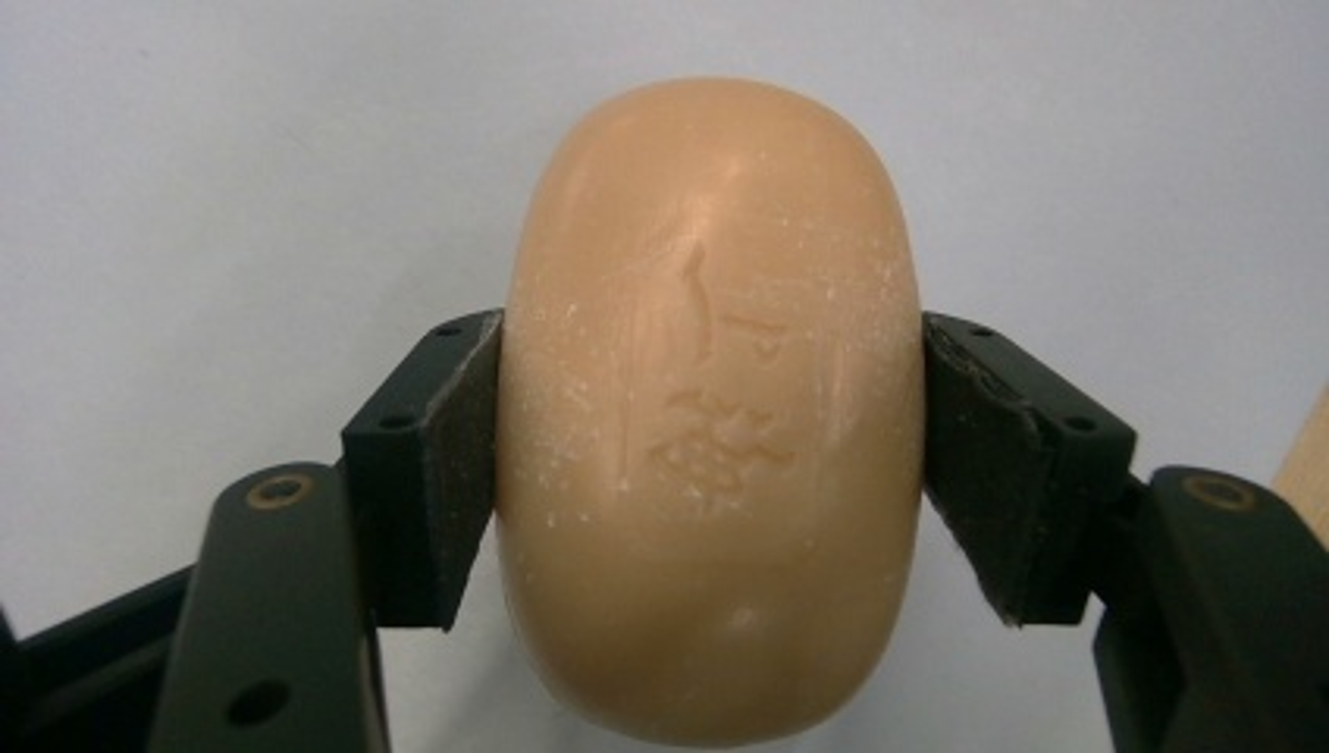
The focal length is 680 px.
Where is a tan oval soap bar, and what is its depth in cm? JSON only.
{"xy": [713, 365], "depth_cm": 7.6}
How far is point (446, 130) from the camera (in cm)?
15.3
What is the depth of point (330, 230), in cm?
14.7
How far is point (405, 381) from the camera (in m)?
0.080
